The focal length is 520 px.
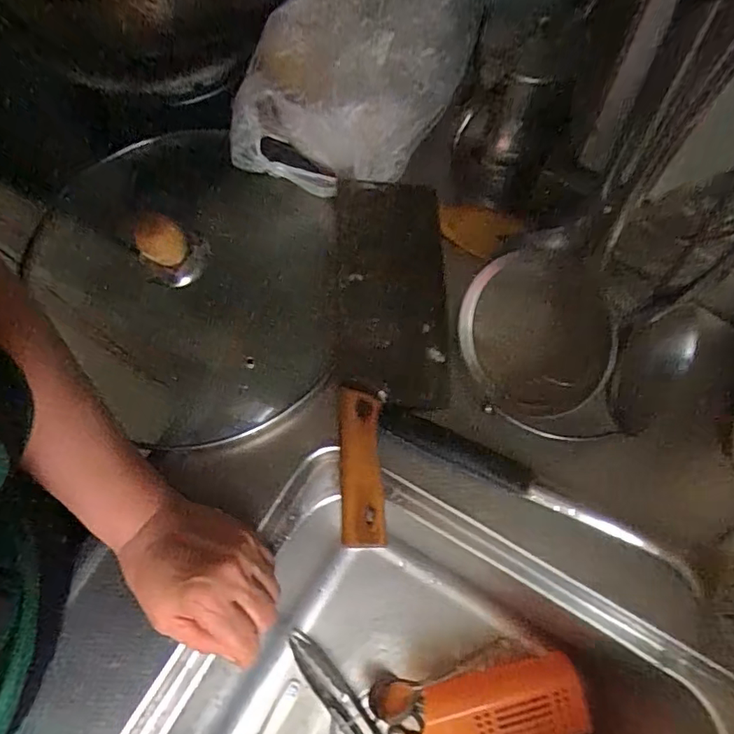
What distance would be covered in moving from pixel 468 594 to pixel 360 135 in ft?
1.573

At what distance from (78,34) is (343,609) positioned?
1.922ft

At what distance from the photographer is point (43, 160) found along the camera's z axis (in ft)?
1.684

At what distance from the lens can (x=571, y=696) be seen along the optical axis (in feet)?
1.518

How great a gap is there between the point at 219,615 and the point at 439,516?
0.176m

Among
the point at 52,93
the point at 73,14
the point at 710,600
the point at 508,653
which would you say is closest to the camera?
the point at 710,600

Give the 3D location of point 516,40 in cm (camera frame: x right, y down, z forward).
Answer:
(10.7, -23.1, 39.0)

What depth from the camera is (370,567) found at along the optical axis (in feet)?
1.905

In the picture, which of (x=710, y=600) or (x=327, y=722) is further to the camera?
(x=327, y=722)

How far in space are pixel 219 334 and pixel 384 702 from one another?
0.432m

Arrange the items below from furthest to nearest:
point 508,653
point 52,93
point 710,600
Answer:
point 508,653 > point 52,93 > point 710,600

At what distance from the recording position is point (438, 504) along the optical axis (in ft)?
1.286

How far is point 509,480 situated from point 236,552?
0.669ft

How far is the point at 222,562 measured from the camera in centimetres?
33.1

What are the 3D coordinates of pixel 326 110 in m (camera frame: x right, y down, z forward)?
(-0.032, -0.202, 0.433)

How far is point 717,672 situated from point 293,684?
0.406 m

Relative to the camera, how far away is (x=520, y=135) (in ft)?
1.503

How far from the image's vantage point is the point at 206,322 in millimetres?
561

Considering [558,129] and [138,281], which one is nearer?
[558,129]

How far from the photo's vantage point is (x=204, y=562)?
33.2cm

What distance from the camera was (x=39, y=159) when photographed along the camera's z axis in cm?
51.3

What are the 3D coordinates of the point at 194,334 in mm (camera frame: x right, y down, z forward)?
(-185, -32, 562)

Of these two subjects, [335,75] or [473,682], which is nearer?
[335,75]
